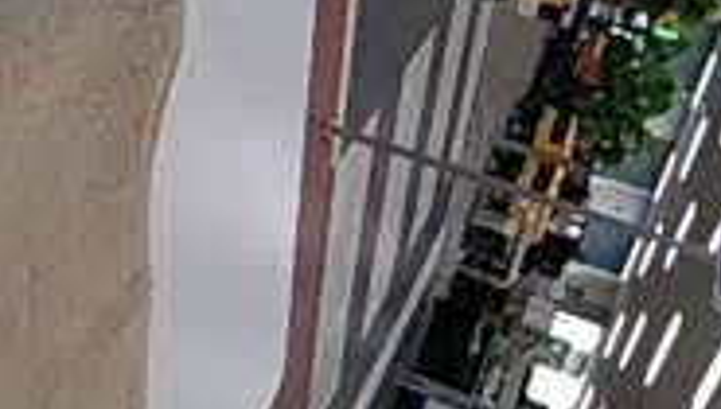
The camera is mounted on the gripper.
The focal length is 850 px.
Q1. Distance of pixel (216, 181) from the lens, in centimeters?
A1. ~49.3 cm

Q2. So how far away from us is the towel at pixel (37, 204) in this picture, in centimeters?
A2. ~30.9 cm

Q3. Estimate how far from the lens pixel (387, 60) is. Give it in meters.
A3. ~4.241 m

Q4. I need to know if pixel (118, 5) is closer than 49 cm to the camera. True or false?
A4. true

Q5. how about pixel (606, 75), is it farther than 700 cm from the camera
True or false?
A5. true

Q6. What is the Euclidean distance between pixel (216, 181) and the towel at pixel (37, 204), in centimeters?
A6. ~18.8 cm

